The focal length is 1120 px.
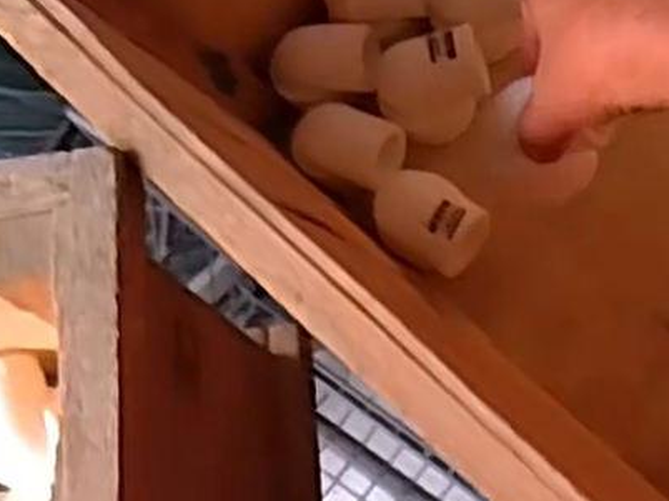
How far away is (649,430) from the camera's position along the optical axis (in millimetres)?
524

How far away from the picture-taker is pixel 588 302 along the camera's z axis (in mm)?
536

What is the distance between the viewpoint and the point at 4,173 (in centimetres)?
35.6

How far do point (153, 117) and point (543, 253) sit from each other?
246mm

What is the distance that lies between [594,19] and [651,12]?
25 millimetres

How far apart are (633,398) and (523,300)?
0.071 metres

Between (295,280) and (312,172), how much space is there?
0.777ft

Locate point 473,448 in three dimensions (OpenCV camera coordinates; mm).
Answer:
(38, 53, 301)

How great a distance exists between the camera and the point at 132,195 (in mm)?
355

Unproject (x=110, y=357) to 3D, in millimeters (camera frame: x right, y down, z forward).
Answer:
(-62, 30, 329)

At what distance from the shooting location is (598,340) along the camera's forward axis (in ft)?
1.756

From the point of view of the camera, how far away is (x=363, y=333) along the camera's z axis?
1.044ft

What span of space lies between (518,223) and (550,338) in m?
0.058

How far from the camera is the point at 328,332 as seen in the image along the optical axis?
0.322 m

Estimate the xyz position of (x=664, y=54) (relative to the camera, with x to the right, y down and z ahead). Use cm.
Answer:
(9.5, -5.7, 31.2)

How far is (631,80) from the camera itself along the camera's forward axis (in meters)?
0.330

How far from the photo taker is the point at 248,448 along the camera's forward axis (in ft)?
1.602
